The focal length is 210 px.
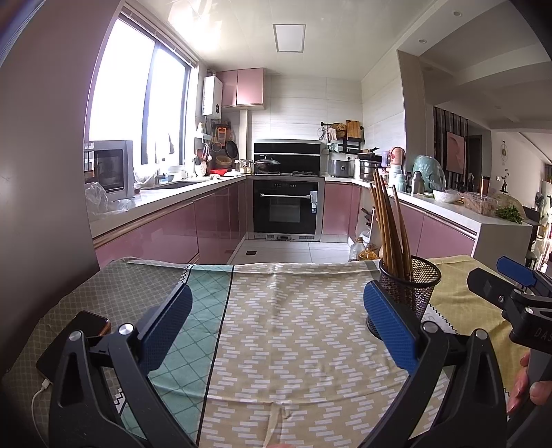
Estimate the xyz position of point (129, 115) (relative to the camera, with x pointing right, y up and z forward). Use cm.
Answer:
(-112.4, 82.1, 117.2)

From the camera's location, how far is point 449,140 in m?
2.501

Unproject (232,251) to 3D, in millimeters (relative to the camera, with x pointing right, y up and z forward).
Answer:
(-431, -267, 1980)

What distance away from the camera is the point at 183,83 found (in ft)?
6.167

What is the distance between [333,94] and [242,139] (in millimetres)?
1450

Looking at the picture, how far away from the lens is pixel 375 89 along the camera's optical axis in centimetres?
200.9

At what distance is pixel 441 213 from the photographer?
30.05 inches

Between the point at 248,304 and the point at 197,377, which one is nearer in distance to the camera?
the point at 197,377

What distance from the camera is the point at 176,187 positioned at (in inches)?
61.26

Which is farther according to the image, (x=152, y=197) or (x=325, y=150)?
(x=325, y=150)

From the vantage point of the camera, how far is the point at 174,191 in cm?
101.5

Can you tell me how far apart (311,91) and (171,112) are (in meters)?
1.872

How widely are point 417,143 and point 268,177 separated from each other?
1.639 metres

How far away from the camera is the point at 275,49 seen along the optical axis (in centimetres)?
177.5

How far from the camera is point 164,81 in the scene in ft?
4.961

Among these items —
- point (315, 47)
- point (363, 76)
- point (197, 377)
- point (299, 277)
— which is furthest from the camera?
point (363, 76)

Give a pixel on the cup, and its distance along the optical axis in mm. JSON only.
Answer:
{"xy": [414, 293], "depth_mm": 196}

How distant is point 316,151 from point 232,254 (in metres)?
1.709
